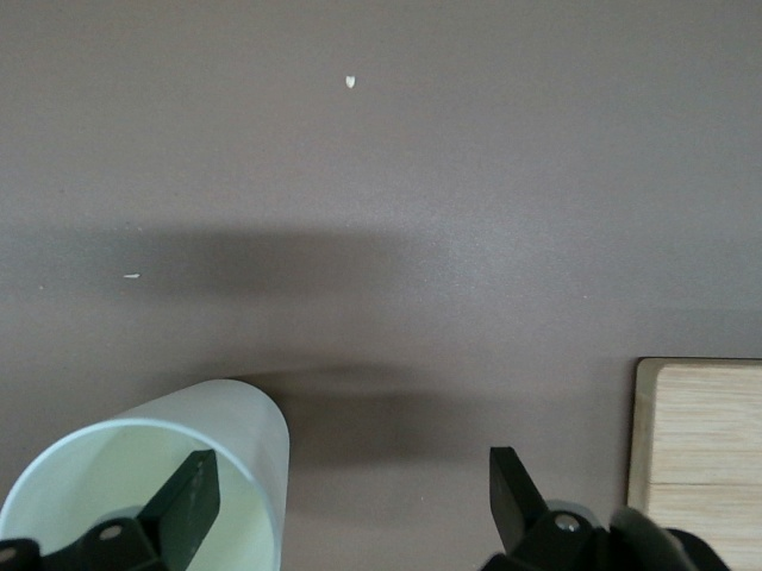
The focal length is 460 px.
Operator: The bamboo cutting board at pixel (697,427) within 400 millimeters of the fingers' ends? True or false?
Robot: True
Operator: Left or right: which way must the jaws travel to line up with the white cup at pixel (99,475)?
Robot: Left
